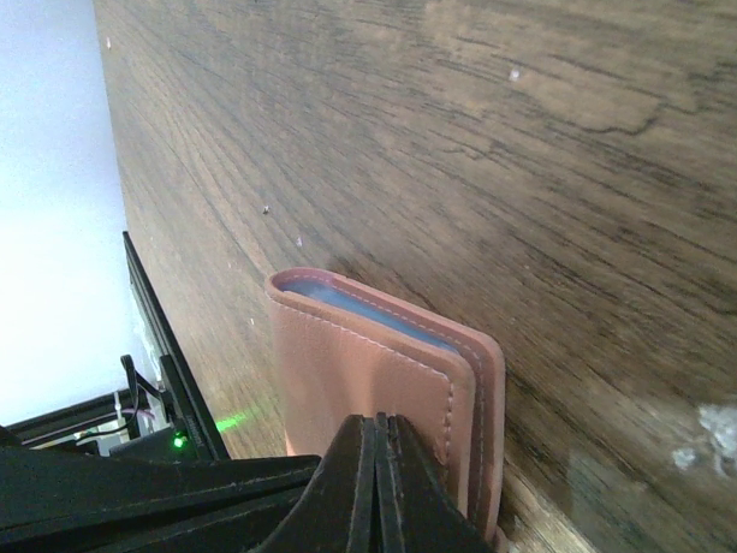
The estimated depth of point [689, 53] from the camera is 0.052 meters.
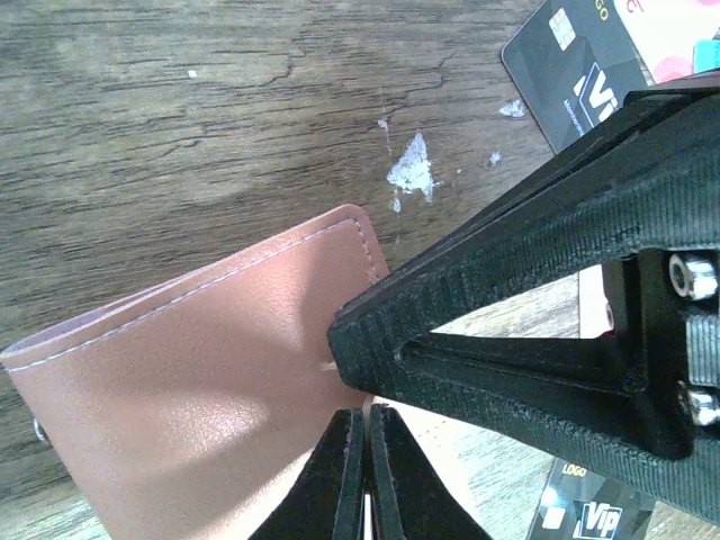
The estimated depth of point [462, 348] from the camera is 0.097 meters.
